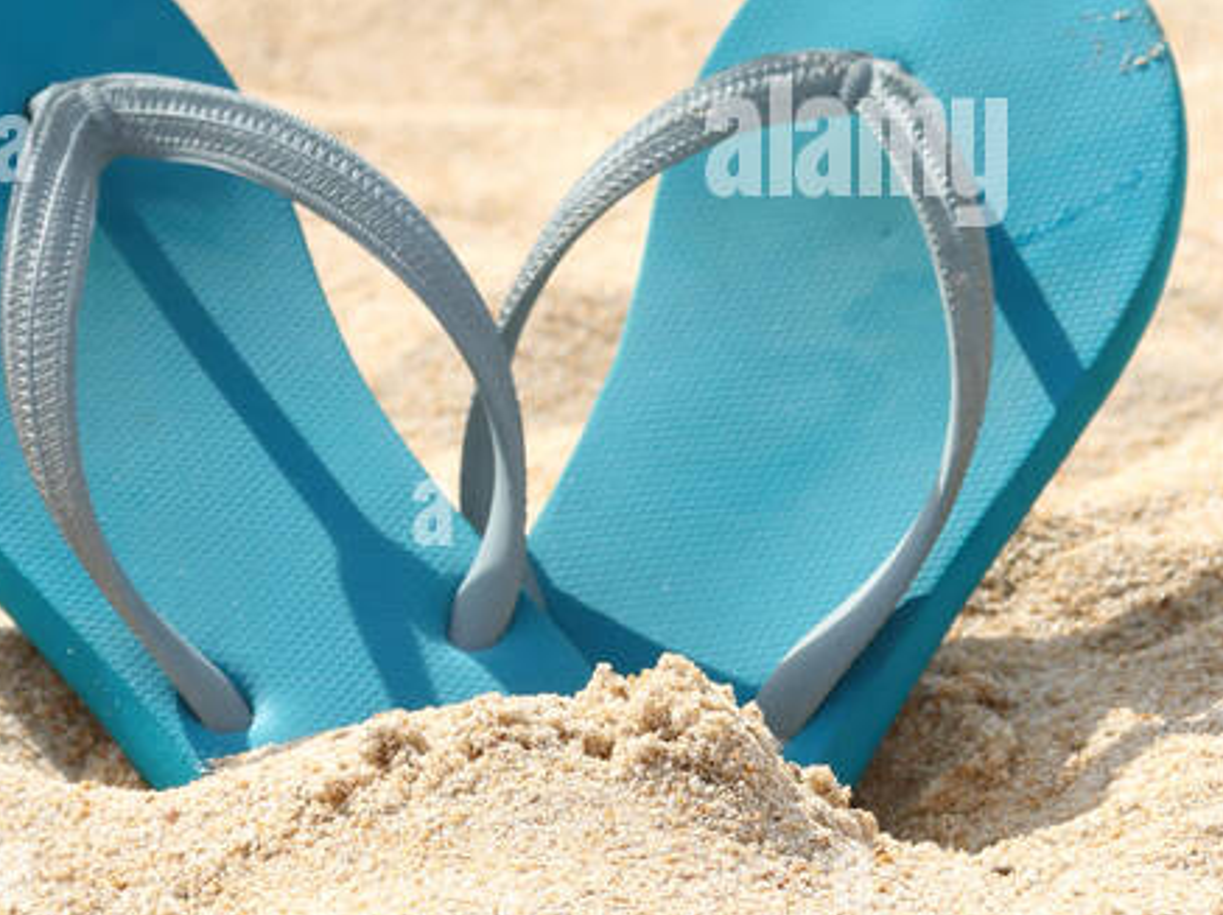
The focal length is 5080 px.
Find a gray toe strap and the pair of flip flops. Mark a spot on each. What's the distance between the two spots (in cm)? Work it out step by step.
Gray toe strap: pixel (952, 278), depth: about 96.0 cm
Pair of flip flops: pixel (250, 437), depth: about 102.6 cm
Offset in the image plane: about 14.4 cm
Depth offset = 102.6 - 96.0 = 6.6 cm
Total distance = sqrt(offset in the image plane^2 + depth offset^2) = sqrt(14.4^2 + 6.6^2) = 15.8 cm
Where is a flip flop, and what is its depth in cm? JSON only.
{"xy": [866, 303], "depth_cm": 104.4}
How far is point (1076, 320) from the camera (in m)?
1.000
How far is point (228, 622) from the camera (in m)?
0.985
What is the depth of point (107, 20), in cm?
105.1
